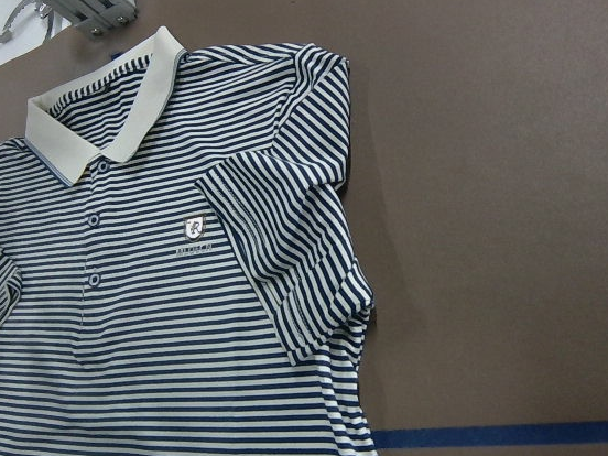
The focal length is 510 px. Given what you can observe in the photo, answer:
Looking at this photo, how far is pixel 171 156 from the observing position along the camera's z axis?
41.5cm

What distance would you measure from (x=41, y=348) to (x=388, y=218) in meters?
0.304

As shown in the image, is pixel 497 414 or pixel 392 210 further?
pixel 392 210

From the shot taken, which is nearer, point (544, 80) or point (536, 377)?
point (536, 377)

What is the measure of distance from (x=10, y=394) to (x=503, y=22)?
1.535 ft

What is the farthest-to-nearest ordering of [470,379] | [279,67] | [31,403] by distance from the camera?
[31,403] > [279,67] > [470,379]

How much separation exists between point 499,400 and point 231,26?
0.347 m

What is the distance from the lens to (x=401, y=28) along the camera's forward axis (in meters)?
0.354

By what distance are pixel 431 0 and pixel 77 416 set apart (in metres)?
0.396

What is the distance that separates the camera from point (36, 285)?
444 millimetres

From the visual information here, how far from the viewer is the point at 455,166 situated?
0.312m

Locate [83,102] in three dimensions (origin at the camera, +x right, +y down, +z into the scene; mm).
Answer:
(-203, -115, 468)

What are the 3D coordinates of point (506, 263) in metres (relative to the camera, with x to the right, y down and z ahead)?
(0.113, 0.020, 0.284)

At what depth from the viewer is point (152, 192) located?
0.414 m

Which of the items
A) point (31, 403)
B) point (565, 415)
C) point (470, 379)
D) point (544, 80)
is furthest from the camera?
point (31, 403)

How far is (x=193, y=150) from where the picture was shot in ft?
1.326

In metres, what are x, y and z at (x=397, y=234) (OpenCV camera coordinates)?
(0.058, 0.004, 0.317)

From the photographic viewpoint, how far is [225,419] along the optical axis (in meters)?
0.333

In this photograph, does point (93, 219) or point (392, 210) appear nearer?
point (392, 210)

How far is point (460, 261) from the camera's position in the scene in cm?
29.5

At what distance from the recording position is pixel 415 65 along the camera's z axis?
0.342 metres

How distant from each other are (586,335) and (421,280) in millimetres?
89

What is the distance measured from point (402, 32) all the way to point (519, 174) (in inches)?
5.28
